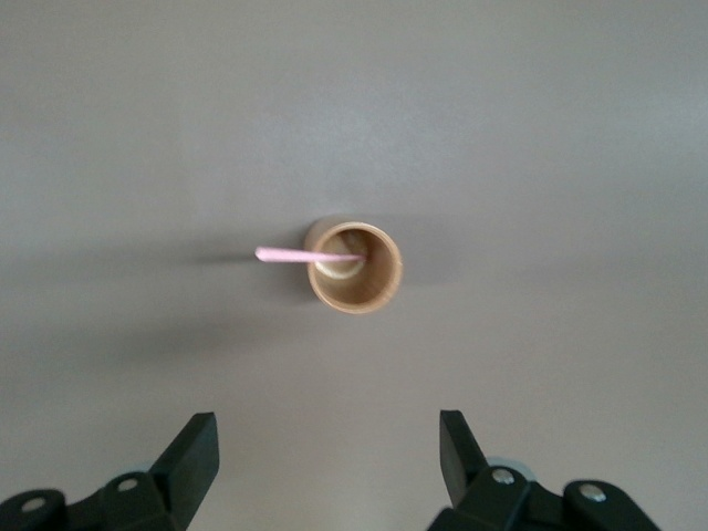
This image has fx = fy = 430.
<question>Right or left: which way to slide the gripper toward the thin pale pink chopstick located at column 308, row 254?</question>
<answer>Left.</answer>
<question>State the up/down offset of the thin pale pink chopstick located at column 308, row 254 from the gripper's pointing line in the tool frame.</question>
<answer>47 millimetres up.</answer>
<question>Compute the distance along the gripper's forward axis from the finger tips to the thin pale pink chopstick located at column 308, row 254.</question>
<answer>Approximately 206 millimetres.</answer>
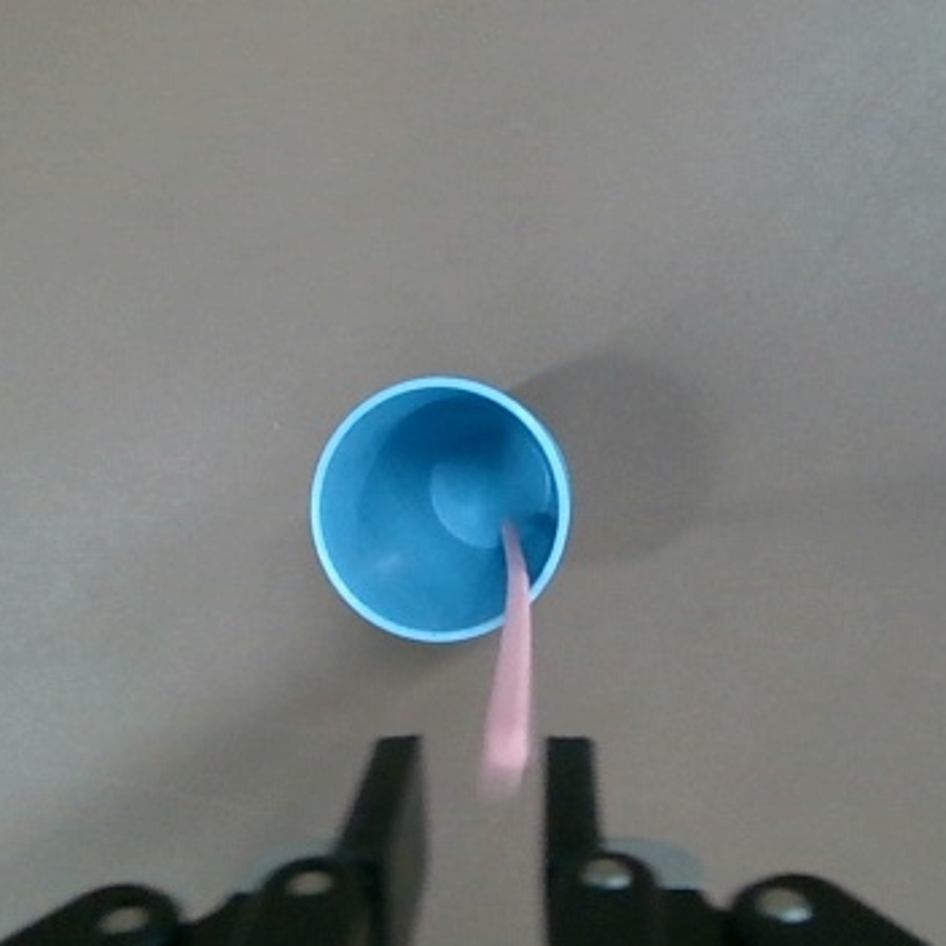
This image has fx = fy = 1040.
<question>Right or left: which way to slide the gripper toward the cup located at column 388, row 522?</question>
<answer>Left.</answer>
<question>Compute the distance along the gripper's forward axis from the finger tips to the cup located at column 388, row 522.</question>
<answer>Approximately 208 millimetres.</answer>
